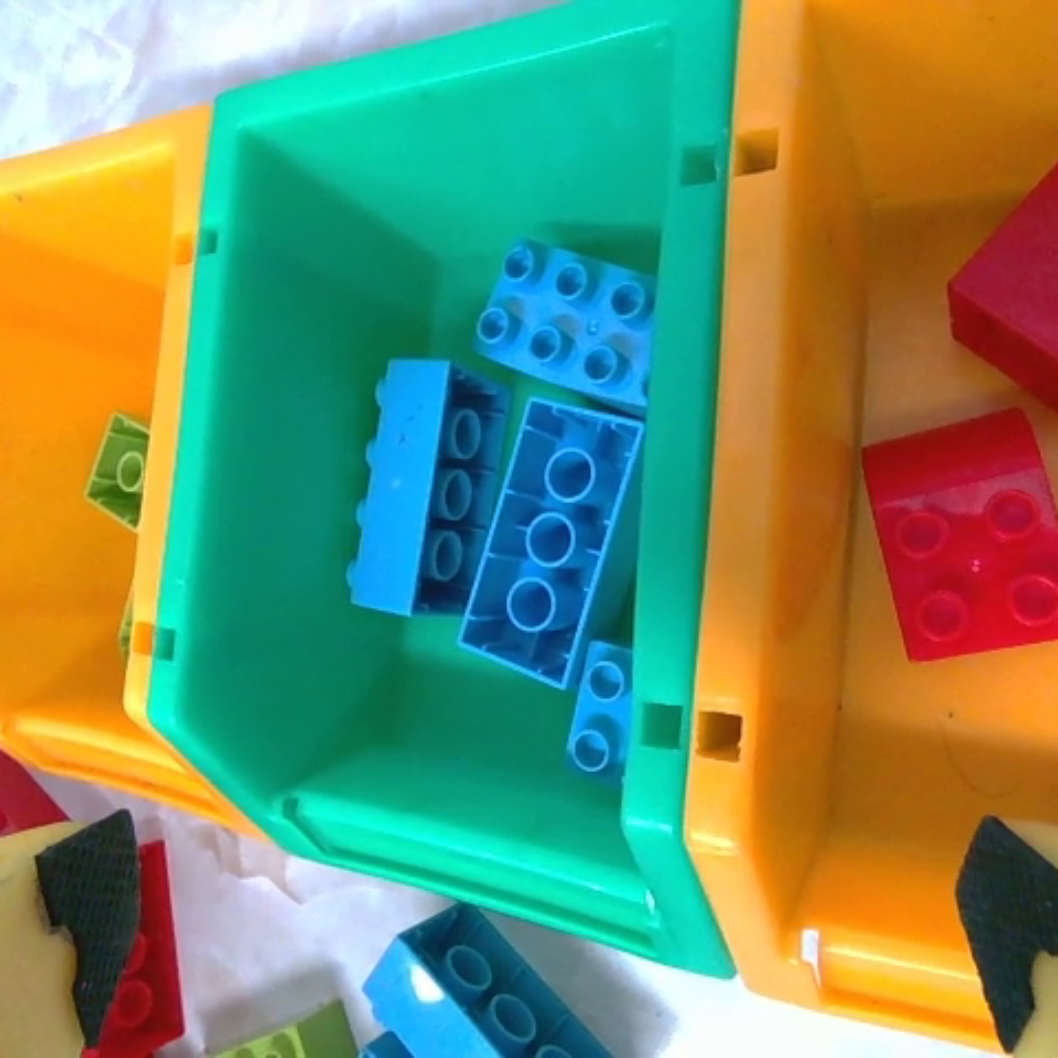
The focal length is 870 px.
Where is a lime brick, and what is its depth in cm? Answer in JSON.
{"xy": [117, 468], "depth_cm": 28.4}
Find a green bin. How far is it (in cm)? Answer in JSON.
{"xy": [278, 397], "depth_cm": 20.3}
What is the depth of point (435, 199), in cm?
21.4
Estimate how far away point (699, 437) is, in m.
0.134
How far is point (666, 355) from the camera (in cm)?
13.8
